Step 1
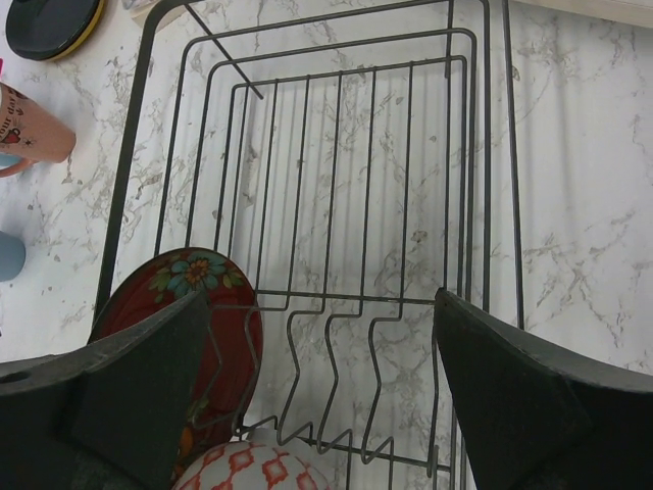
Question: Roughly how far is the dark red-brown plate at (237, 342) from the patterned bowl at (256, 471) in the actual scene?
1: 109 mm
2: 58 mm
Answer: 1: 109 mm

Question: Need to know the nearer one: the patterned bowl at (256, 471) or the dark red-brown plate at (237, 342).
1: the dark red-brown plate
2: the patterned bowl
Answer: 2: the patterned bowl

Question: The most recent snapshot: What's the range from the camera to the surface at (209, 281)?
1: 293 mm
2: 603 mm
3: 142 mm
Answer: 1: 293 mm

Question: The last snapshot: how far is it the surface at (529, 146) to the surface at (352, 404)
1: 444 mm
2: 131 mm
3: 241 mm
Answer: 3: 241 mm

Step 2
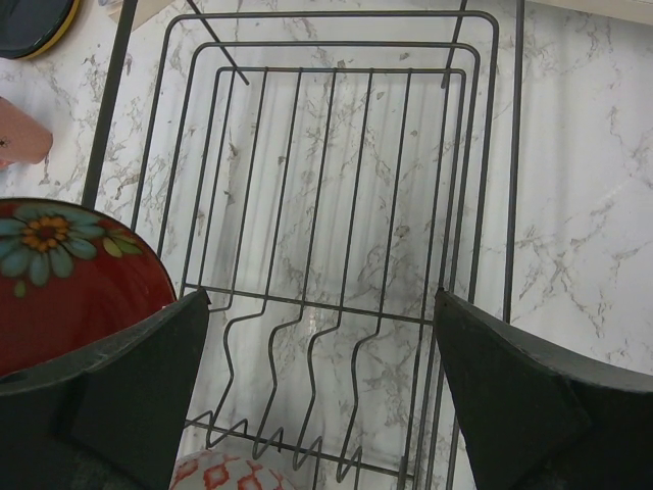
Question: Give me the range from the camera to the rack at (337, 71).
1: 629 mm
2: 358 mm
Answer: 2: 358 mm

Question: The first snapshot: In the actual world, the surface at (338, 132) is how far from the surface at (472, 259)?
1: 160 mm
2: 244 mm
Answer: 1: 160 mm

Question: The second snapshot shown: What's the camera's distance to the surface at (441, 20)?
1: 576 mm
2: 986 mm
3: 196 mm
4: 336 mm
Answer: 4: 336 mm

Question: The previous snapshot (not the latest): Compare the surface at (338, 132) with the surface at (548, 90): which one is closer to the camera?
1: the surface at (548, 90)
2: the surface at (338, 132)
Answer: 1: the surface at (548, 90)

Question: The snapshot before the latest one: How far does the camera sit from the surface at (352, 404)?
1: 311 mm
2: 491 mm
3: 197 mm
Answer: 1: 311 mm

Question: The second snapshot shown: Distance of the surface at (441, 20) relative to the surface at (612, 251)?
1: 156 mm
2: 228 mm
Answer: 2: 228 mm

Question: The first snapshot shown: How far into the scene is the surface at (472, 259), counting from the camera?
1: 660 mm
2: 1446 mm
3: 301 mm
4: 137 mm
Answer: 3: 301 mm

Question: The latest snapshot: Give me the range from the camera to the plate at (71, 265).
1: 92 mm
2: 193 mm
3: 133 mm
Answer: 2: 193 mm

